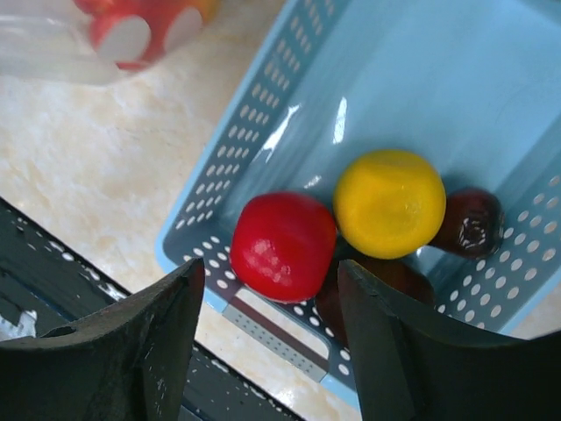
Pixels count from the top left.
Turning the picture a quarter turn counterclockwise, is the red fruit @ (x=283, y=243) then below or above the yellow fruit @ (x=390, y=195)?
below
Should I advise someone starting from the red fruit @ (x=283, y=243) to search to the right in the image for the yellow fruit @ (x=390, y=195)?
yes
